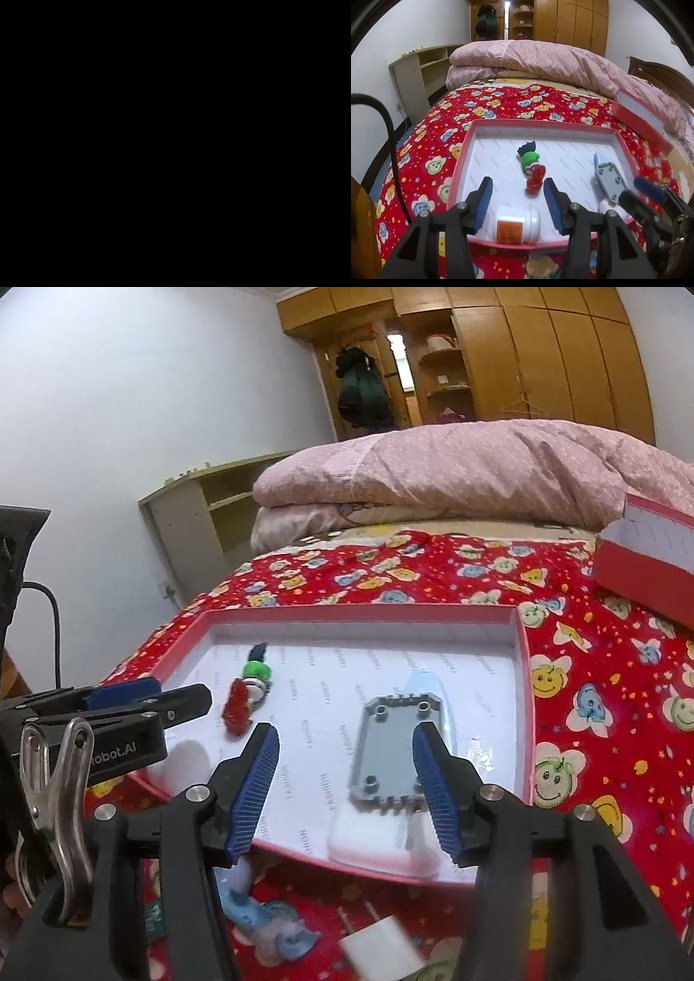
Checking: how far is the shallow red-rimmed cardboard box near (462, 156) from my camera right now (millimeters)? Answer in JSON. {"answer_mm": 167}
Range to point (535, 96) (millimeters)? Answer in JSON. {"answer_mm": 378}
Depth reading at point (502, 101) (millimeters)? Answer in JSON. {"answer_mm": 347}
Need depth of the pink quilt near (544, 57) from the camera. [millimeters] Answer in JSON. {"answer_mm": 536}
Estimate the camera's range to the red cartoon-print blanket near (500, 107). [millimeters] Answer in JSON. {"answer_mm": 317}
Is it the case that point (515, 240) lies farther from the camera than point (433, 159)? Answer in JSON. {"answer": false}
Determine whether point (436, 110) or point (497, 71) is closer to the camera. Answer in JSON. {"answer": "point (436, 110)"}
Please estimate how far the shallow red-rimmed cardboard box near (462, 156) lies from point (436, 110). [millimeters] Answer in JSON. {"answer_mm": 268}
